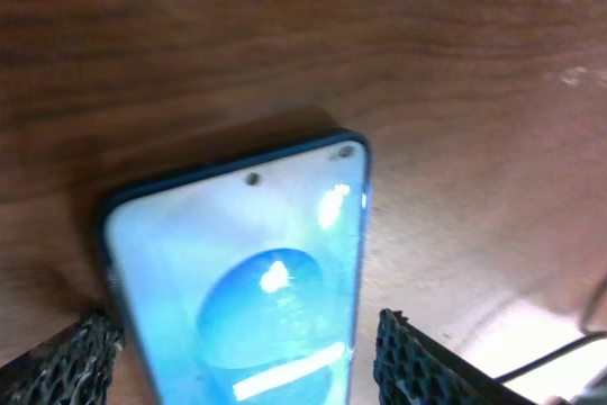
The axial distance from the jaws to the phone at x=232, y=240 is 0.4 inches.
